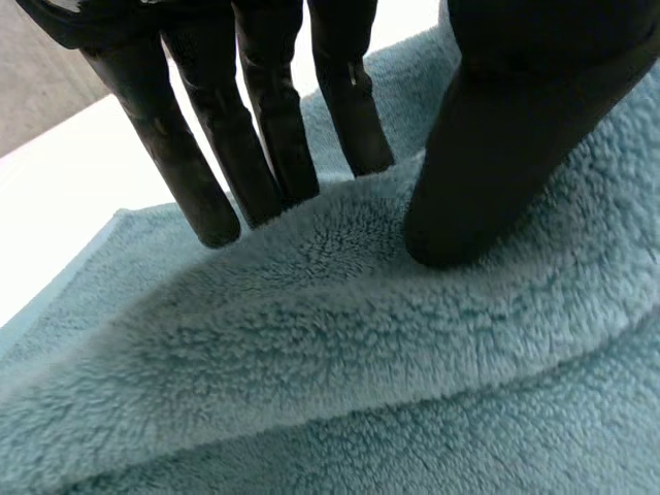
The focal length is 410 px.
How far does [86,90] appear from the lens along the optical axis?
0.552m

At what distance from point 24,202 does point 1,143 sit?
0.187m

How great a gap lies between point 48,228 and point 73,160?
130 mm

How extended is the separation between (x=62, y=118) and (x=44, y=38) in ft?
0.311

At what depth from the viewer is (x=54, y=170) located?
42.1 centimetres

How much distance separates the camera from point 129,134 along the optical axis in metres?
0.447

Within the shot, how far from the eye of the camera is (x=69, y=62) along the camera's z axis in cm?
53.0

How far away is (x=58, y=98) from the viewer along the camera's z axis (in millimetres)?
530

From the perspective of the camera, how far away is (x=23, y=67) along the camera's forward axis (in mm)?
495

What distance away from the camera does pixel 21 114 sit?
1.656ft

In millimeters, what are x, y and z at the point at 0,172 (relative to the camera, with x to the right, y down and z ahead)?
(-376, -89, 457)

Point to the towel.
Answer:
[310,361]

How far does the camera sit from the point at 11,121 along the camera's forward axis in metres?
0.499

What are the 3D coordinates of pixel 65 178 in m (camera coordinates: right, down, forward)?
(-0.263, -0.072, 0.398)
